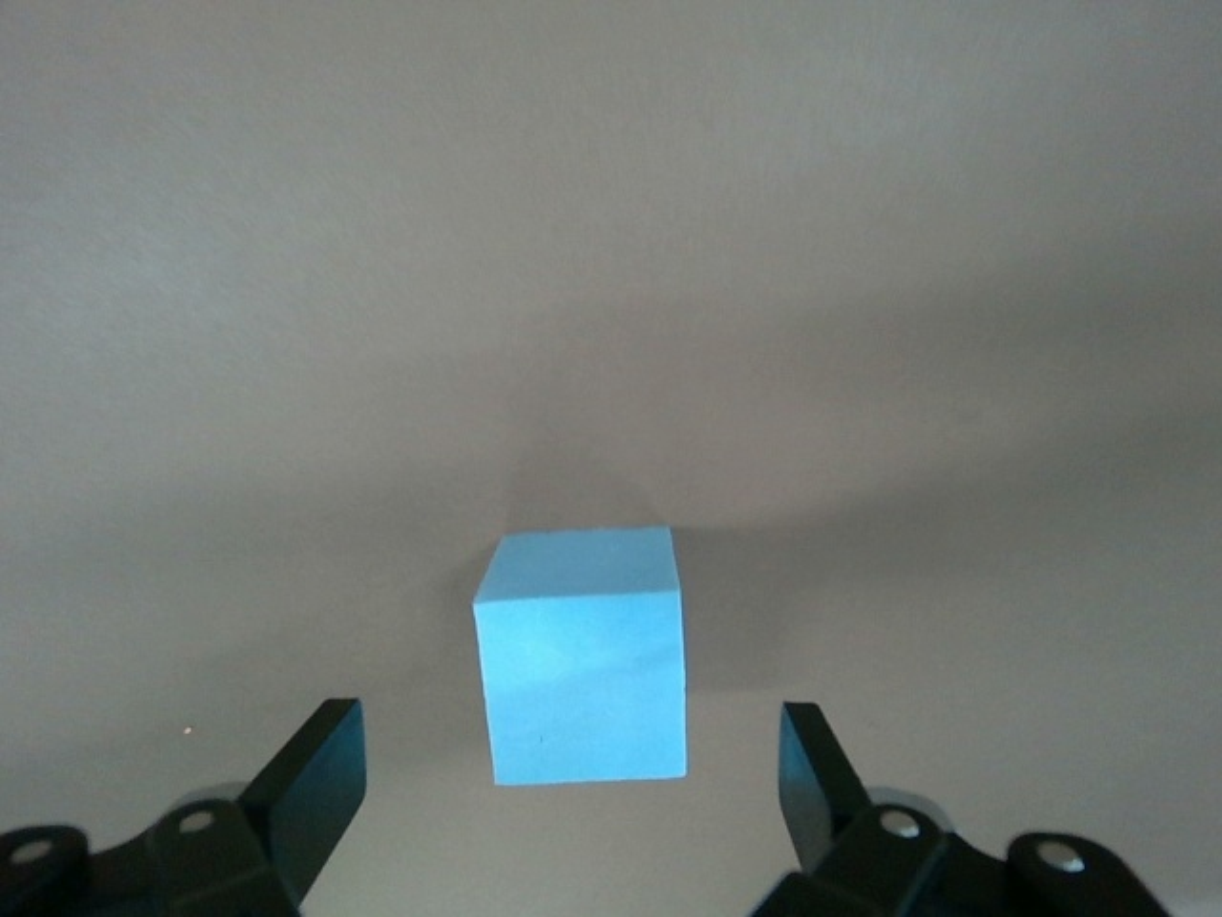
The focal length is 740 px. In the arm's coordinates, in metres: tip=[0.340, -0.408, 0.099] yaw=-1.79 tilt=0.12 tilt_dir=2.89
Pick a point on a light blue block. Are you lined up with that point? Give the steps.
Light blue block: pixel (579, 610)
Going straight down, the gripper lands at: (581, 652)
Gap right in the picture: about 0.000 m
Gap up in the picture: about 0.013 m
Picture right, in the arm's axes = (cos(yaw), sin(yaw)) = (cos(-1.79), sin(-1.79)) = (-0.217, -0.976)
Picture up, in the arm's axes = (-sin(yaw), cos(yaw)) = (0.976, -0.217)
Move = gap right * picture right + gap up * picture up = 0.000 * (-0.217, -0.976) + 0.013 * (0.976, -0.217) = (0.013, -0.003) m
Goal = tip + move = (0.340, -0.408) + (0.013, -0.003) = (0.353, -0.411) m
Length of the move = sqrt(0.013^2 + (-0.003)^2) = 0.013 m
Lined up (within 0.02 m)? 0.013 < 0.02, so yes
